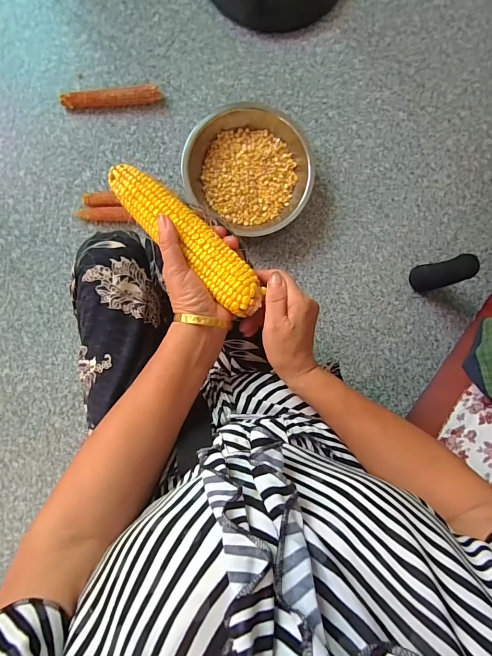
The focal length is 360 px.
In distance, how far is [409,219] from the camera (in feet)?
2.918

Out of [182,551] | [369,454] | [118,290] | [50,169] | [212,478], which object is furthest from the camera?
[50,169]

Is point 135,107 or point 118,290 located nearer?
point 118,290

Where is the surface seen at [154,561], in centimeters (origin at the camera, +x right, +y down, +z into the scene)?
(-5.0, 12.6, 19.7)

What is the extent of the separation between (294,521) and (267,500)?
0.018m

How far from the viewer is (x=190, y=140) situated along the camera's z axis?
79.1cm

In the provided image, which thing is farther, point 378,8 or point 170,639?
point 378,8

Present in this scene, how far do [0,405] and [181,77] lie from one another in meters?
0.865

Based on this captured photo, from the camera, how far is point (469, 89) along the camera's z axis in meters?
0.896

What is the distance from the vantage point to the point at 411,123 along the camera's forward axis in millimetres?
890

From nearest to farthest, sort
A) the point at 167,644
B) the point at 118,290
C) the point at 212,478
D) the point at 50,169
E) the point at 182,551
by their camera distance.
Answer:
the point at 167,644
the point at 182,551
the point at 212,478
the point at 118,290
the point at 50,169

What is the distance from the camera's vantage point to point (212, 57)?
85.9cm

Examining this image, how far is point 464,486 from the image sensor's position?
12.71 inches

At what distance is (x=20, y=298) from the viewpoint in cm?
83.4

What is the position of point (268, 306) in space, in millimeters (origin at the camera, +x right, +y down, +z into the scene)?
(22, -21, 356)

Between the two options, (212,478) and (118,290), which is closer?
(212,478)

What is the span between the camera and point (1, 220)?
83.3 cm

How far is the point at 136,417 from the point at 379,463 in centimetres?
22.9

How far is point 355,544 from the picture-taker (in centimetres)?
19.3

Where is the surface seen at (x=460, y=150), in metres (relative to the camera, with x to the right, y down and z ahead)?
(0.529, -0.439, 0.899)

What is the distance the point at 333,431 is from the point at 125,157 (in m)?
0.788

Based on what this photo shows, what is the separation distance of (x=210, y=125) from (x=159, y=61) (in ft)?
0.678

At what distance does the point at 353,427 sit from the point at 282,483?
0.162 metres
